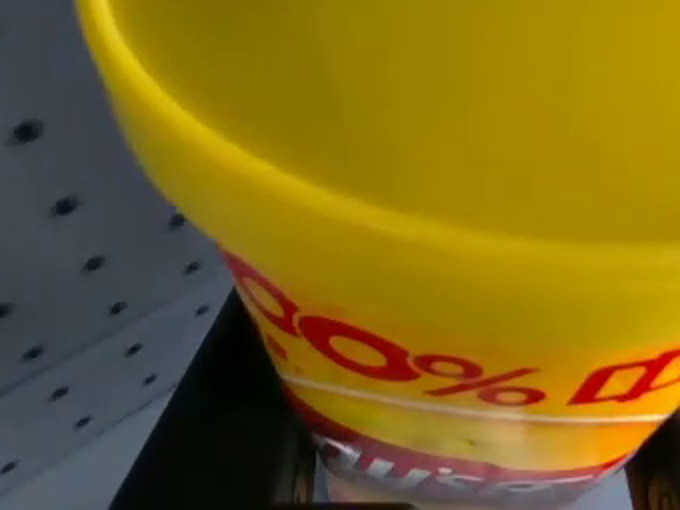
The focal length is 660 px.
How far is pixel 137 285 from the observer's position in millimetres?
224

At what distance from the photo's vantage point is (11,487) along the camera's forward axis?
0.802 ft

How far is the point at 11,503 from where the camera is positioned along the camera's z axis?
0.241m

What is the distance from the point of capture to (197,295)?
0.801 feet

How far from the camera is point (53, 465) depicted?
24.9 centimetres

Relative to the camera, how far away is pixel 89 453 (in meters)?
0.251
